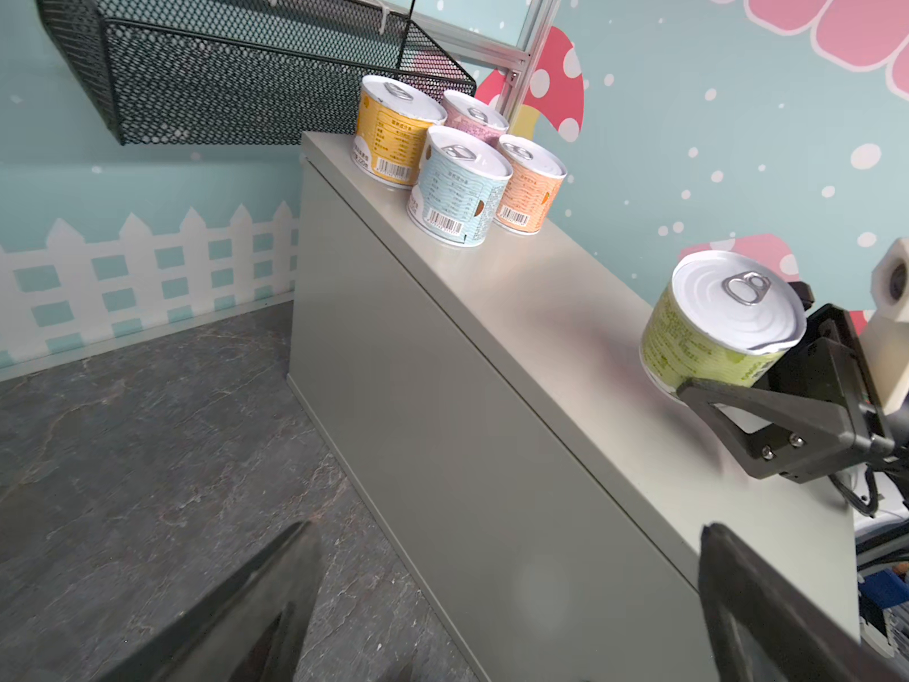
the green can ahead of fingertips along the tool axis - 0.124 m.
the green can side-to-side offset from the gripper axis - 0.117 m to the right.
